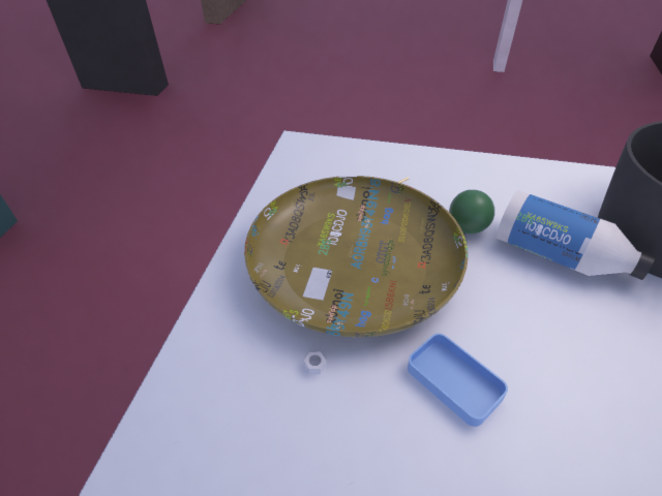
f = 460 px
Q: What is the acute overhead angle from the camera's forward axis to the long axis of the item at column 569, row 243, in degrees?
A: 54
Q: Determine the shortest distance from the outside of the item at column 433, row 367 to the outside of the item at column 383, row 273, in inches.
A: 0.6
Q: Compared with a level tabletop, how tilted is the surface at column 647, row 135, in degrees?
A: 87
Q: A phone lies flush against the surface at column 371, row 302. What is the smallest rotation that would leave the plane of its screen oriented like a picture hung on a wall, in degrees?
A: 90
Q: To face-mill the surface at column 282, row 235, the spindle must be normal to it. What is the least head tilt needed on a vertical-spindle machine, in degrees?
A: 22
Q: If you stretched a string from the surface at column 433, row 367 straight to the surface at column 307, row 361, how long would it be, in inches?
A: 5.0
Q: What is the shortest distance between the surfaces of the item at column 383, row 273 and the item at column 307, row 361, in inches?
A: 0.8
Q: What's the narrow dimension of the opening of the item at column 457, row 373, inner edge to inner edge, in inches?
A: 1.9
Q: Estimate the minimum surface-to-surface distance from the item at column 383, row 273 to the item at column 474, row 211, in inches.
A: 0.2
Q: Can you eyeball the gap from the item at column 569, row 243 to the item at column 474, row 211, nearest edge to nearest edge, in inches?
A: 0.5
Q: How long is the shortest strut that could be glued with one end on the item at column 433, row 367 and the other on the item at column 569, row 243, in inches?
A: 6.5
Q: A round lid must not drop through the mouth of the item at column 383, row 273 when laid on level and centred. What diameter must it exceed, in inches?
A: 10.0
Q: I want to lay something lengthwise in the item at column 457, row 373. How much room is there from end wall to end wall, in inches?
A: 3.3
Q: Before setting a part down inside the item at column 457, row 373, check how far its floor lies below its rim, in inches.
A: 0.5
